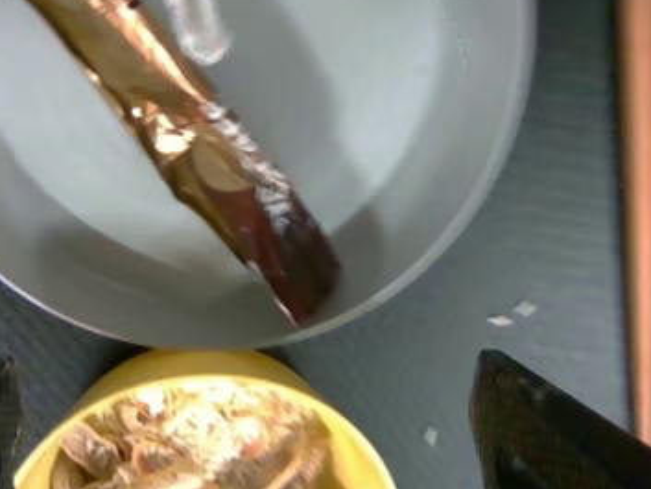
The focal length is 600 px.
Q1. After spinning the image a half circle, would the yellow bowl near (x=159, y=368) lie left or right of centre?
A1. Right

Q2. If this photo were flipped horizontally, which side would the yellow bowl near (x=159, y=368) be on, right or left?
A2. Right

